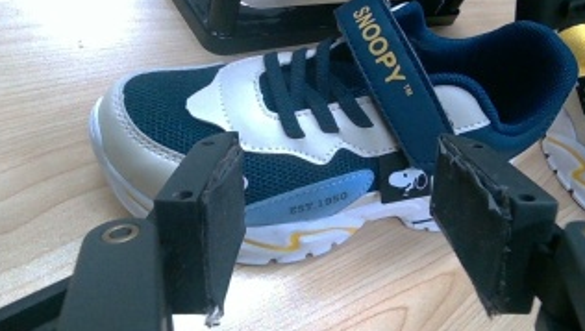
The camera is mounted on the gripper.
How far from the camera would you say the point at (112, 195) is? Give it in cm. 18.2 centimeters.
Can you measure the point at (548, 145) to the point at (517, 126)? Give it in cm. 17.1 centimeters.
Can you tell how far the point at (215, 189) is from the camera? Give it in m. 0.083 meters.
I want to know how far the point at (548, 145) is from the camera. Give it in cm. 30.4 centimeters.
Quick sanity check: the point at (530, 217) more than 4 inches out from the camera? No.
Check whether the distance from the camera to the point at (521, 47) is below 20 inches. Yes.
